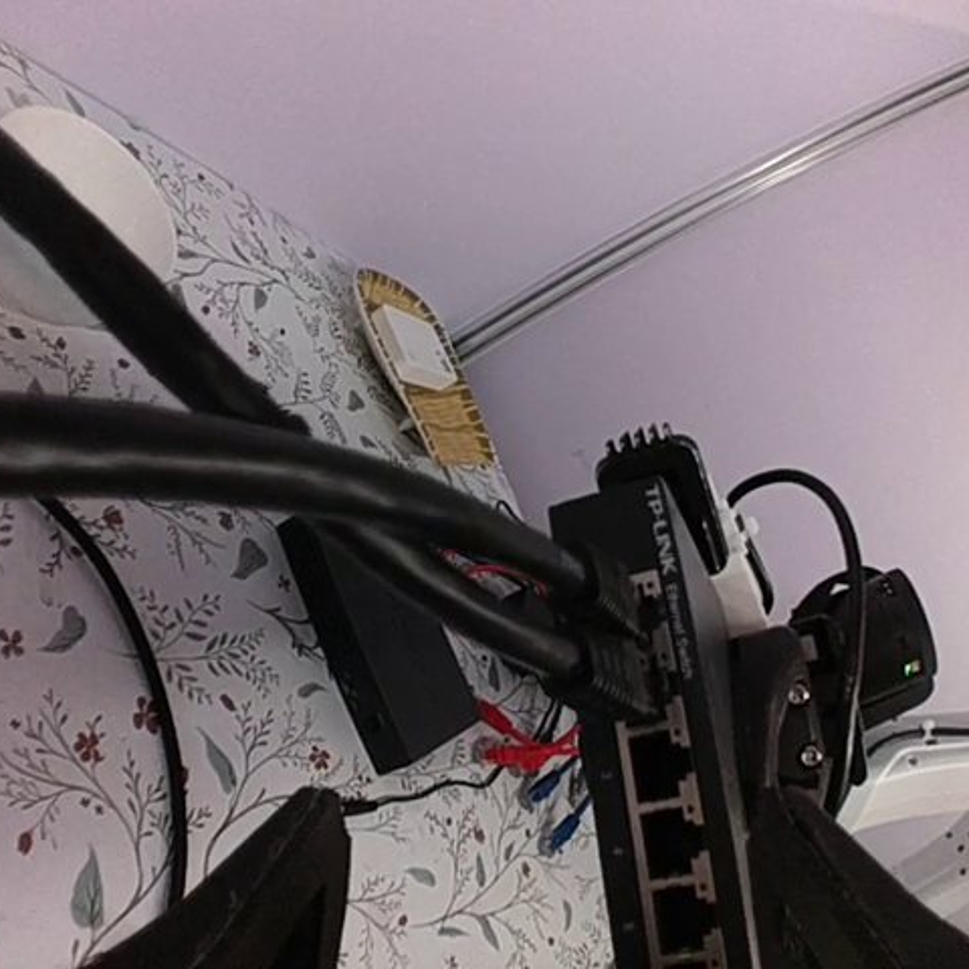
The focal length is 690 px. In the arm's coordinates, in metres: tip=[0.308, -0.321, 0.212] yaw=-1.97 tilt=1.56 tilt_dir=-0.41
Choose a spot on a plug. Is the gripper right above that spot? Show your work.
Plug: at (614, 655)
Spot straight below the gripper: (6, 926)
Error right in the image ≈ -0.010 m (measured in the arm's xy plane; from this camera angle, the point appears right of the landing spot)
Error up in the image ≈ 0.019 m
Image right, in the arm's axes = (cos(yaw), sin(yaw)) = (cos(-1.97), sin(-1.97)) = (-0.389, -0.921)
Image up, in the arm's axes = (-sin(yaw), cos(yaw)) = (0.921, -0.389)
Move = error right × image right + error up × image up = -0.010 × (-0.389, -0.921) + 0.019 × (0.921, -0.389) = (0.021, 0.002) m
Target = tip + move = (0.308, -0.321) + (0.021, 0.002) = (0.329, -0.319) m
Distance to move = √(0.021² + 0.002²) = 0.021 m
Lined up (within 0.02 m)? 0.021 ≥ 0.02, so no
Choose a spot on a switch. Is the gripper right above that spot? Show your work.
Switch: at (685, 836)
Spot straight below the gripper: (6, 926)
Error right in the image ≈ 0.028 m
Error up in the image ≈ 0.008 m
Image right, in the arm's axes = (cos(yaw), sin(yaw)) = (cos(-1.97), sin(-1.97)) = (-0.389, -0.921)
Image up, in the arm's axes = (-sin(yaw), cos(yaw)) = (0.921, -0.389)
Move = error right × image right + error up × image up = 0.028 × (-0.389, -0.921) + 0.008 × (0.921, -0.389) = (-0.004, -0.029) m
Target = tip + move = (0.308, -0.321) + (-0.004, -0.029) = (0.304, -0.350) m
Distance to move = √((-0.004)² + (-0.029)²) = 0.029 m
Lined up (within 0.02 m)? 0.029 ≥ 0.02, so no
